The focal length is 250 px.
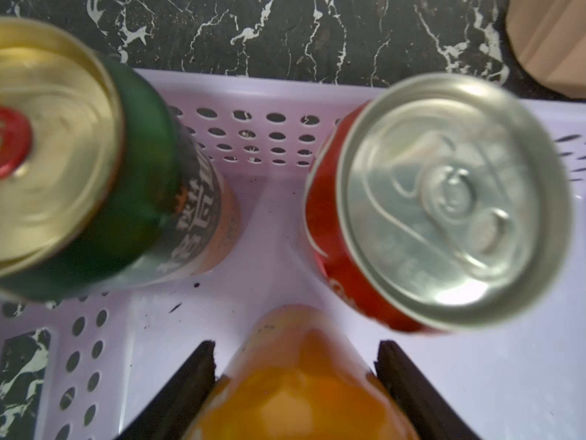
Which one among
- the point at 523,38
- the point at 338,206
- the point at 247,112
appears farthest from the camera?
the point at 523,38

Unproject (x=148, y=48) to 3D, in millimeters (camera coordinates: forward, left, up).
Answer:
(184, 108, 120)

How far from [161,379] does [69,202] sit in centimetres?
14.1

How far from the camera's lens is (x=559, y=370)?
162 millimetres

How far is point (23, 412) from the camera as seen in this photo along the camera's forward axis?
0.152 meters

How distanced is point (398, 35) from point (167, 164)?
8.26 inches

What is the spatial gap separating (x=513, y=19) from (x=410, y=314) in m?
0.249

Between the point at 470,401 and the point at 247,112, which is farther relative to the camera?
the point at 470,401

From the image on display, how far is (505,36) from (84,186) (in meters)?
0.288

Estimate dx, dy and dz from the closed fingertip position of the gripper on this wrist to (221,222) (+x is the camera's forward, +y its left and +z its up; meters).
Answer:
(0.018, 0.036, 0.048)

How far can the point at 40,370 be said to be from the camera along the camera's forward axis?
156 millimetres

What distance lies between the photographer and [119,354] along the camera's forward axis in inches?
5.90

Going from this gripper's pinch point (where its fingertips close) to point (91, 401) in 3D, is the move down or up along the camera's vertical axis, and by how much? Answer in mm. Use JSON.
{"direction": "down", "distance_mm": 41}

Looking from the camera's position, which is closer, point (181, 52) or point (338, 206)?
point (338, 206)

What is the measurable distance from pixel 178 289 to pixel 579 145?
8.95 inches

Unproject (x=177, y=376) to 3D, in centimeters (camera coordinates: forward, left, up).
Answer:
(7.5, 3.4, -4.4)

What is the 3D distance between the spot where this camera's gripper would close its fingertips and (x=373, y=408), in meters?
0.045

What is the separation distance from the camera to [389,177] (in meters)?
0.058

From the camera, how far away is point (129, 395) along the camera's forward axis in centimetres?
15.3

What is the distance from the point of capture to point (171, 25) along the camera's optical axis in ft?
0.614

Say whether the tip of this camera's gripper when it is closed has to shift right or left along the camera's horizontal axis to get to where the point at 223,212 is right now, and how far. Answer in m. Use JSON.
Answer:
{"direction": "left", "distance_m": 0.036}

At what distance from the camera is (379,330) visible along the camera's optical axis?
0.532 feet

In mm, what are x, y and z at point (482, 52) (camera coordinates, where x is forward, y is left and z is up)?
(188, -151, 124)

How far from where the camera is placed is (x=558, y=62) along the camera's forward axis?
16.2 centimetres

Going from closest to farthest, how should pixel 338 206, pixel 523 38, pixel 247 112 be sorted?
pixel 338 206
pixel 247 112
pixel 523 38

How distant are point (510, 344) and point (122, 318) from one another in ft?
0.824

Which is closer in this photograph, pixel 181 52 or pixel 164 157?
pixel 164 157
